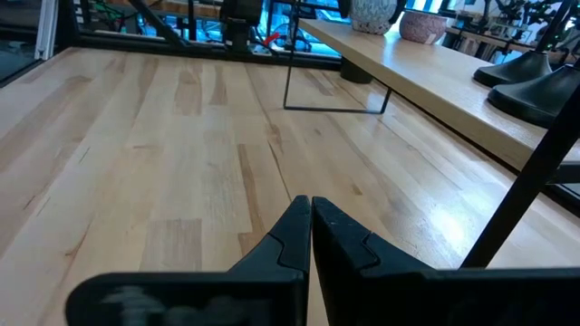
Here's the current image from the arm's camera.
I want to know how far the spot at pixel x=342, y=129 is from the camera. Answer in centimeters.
48 centimeters
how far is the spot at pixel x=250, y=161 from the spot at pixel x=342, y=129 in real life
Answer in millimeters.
187 millimeters
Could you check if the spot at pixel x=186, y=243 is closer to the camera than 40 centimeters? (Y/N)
Y
